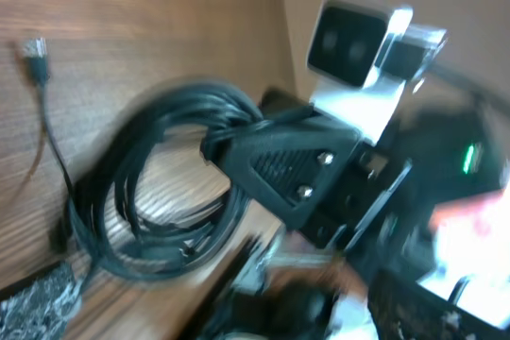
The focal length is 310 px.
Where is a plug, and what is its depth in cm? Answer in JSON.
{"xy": [33, 46], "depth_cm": 23.7}
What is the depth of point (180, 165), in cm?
39.0
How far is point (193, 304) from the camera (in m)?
0.408
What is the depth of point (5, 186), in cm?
21.9
